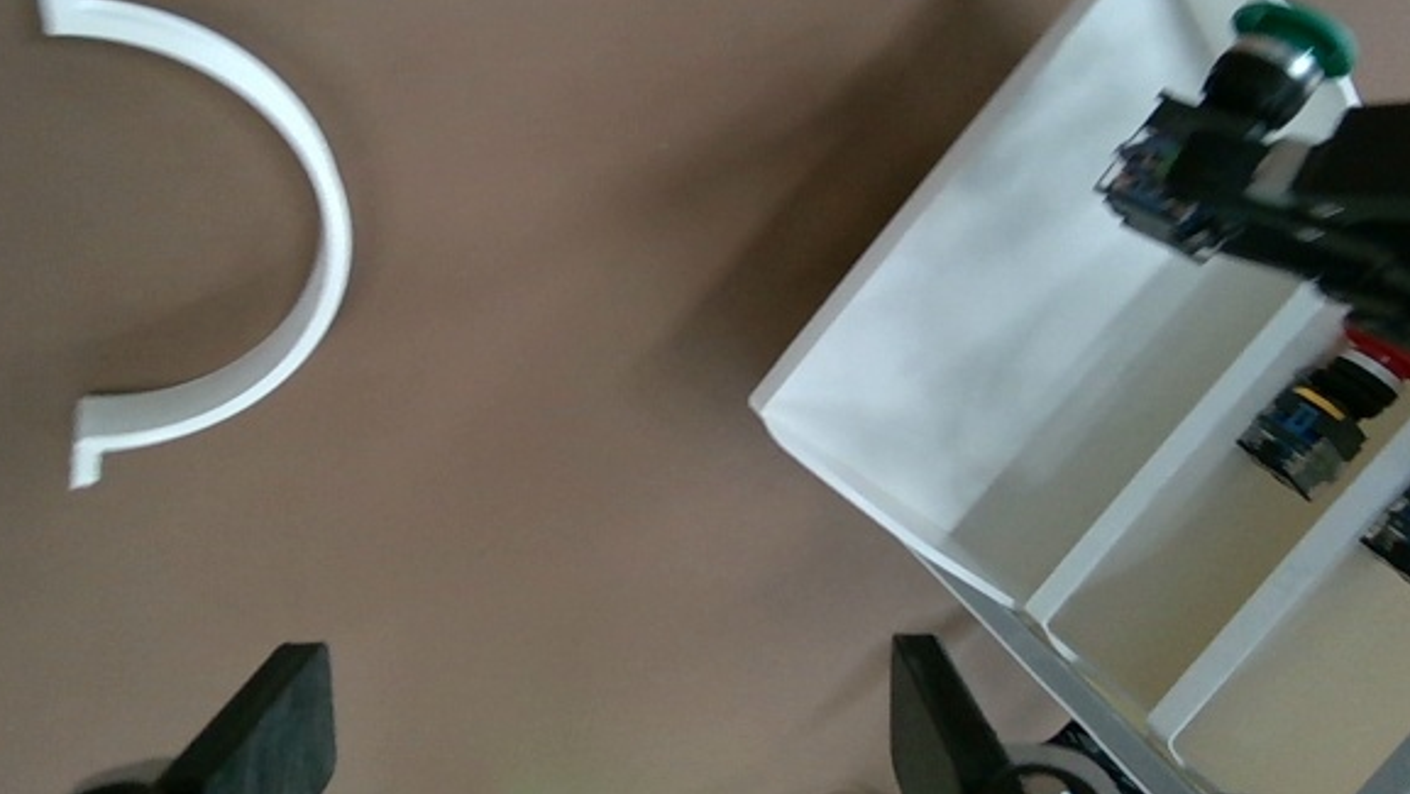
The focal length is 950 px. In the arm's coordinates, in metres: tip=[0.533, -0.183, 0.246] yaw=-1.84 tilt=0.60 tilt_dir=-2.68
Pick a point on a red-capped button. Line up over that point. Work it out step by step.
Red-capped button: at (1355, 392)
Spot straight below the gripper: (375, 167)
Offset right in the image ≈ 0.373 m
Offset up in the image ≈ -0.110 m
Image right, in the arm's axes = (cos(yaw), sin(yaw)) = (cos(-1.84), sin(-1.84)) = (-0.266, -0.964)
Image up, in the arm's axes = (-sin(yaw), cos(yaw)) = (0.964, -0.266)
Move = offset right · image right + offset up · image up = 0.373 · (-0.266, -0.964) + (-0.110) · (0.964, -0.266) = (-0.205, -0.330) m
Goal = tip + move = (0.533, -0.183) + (-0.205, -0.330) = (0.328, -0.513) m
Distance to move = √((-0.205)² + (-0.330)²) = 0.388 m
Already lined up (within 0.02 m)? 0.388 ≥ 0.02, so no
